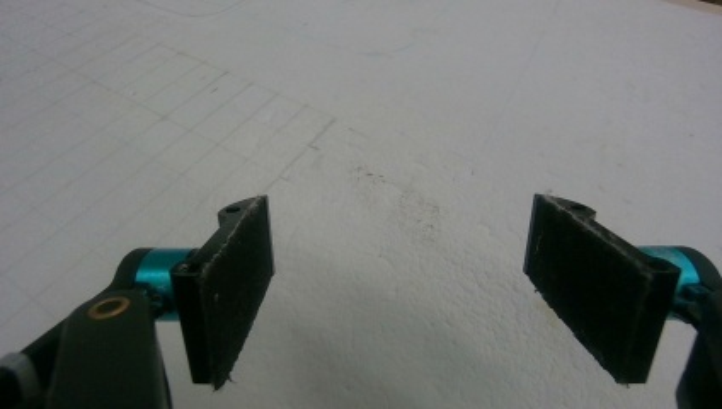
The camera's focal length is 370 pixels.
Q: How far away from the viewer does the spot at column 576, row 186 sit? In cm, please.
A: Approximately 17.5 centimeters.
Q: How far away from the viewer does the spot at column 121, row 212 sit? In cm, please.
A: Approximately 15.9 centimeters.
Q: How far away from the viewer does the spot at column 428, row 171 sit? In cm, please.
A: Approximately 17.8 centimeters.
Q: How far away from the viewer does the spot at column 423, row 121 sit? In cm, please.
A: Approximately 19.9 centimeters.
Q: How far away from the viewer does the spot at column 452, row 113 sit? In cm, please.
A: Approximately 20.4 centimeters.
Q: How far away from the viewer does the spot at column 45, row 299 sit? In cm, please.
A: Approximately 13.5 centimeters.
